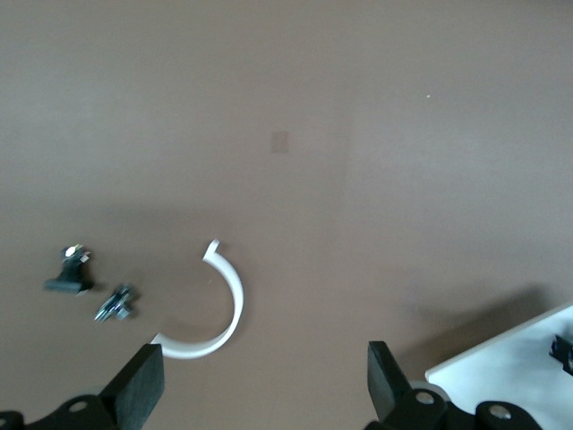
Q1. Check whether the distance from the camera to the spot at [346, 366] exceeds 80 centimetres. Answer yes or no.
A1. No.

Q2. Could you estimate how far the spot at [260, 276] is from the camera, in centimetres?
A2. About 50.8 centimetres.

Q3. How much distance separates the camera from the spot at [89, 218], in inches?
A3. About 19.6 inches.

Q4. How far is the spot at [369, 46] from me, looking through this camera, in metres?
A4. About 0.469 metres.

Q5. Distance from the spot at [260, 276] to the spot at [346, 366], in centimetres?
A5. About 19.3 centimetres.

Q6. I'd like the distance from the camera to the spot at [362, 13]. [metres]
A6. About 0.464 metres.

